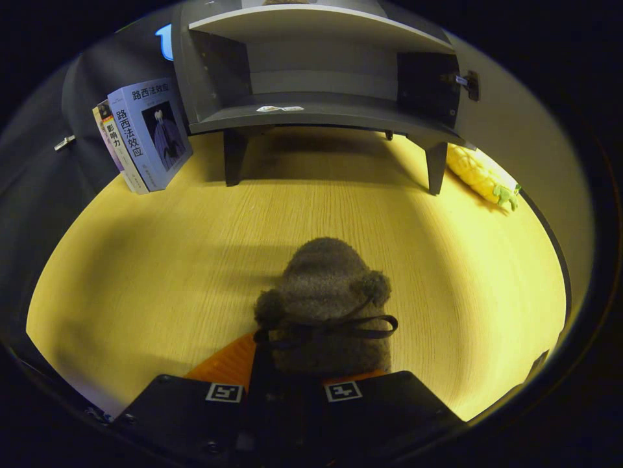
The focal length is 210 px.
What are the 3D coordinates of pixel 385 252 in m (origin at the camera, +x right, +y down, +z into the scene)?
(0.088, 0.024, 0.239)

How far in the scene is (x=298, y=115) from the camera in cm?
21.5

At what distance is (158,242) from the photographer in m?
0.24

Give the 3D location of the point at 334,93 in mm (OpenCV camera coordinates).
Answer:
(63, -353, 371)

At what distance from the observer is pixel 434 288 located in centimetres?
20.3

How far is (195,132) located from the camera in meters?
0.22

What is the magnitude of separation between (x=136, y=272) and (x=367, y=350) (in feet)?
0.93

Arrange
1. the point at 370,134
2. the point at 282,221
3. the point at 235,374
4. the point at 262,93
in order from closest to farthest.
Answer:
the point at 235,374
the point at 282,221
the point at 262,93
the point at 370,134

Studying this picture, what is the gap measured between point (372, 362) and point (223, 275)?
18.1 cm

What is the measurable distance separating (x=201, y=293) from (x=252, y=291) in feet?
0.19

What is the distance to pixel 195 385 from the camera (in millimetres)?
54

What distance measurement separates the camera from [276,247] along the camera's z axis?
0.24 meters

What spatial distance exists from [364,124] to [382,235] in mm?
157

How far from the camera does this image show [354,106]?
0.855ft

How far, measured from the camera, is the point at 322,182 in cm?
33.2

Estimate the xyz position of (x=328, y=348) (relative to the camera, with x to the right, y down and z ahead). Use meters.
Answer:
(0.011, 0.066, 0.094)

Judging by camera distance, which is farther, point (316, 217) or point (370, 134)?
point (370, 134)

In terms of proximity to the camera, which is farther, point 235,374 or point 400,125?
point 400,125

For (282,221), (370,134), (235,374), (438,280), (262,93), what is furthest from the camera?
(370,134)

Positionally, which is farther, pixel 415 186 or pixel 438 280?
pixel 415 186

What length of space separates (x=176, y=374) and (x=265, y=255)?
0.18 meters

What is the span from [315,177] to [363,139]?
237mm

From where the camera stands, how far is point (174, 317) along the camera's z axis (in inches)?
6.80
